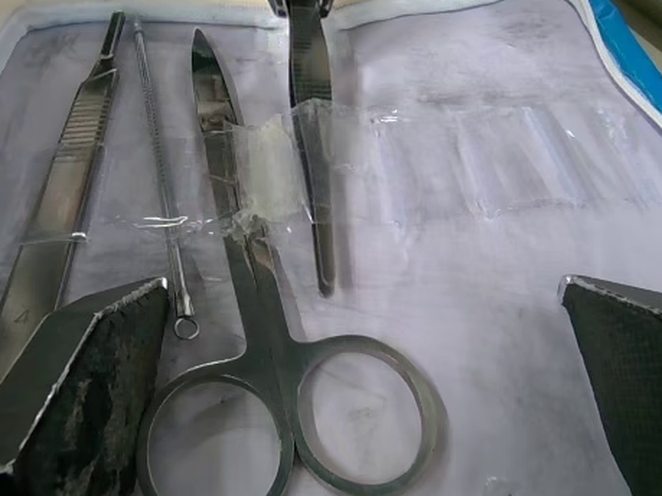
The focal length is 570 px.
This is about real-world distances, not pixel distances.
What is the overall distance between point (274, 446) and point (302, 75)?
0.084m

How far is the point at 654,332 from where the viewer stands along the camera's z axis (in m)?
0.077

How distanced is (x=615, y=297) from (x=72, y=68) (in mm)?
136

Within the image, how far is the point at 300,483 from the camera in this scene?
0.083 meters

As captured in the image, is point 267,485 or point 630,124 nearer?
point 267,485

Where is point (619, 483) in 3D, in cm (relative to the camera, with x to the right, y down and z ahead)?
(4.2, 3.4, 8.2)

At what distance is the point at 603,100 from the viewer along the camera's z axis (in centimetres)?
13.8

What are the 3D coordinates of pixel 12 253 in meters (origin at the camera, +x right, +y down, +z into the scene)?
(-0.062, 0.001, 0.107)

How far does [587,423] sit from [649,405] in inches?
0.49

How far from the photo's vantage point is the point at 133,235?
0.362ft

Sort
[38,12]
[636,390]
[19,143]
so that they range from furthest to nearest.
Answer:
[38,12]
[19,143]
[636,390]

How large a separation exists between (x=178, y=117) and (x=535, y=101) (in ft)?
0.279

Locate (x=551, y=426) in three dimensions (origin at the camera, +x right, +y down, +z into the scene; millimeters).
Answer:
(35, 28, 89)

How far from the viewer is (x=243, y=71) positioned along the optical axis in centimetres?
14.3

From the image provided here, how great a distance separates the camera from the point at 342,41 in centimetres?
15.2

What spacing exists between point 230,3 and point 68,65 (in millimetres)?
48

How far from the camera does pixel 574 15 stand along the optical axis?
6.37 inches

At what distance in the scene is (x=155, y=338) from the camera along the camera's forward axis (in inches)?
3.58

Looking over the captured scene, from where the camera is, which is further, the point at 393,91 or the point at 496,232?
the point at 393,91

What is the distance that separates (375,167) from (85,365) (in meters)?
0.074

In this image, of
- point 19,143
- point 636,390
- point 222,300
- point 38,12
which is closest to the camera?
point 636,390

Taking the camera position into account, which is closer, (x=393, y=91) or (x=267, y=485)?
(x=267, y=485)

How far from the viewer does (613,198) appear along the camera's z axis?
0.117 meters
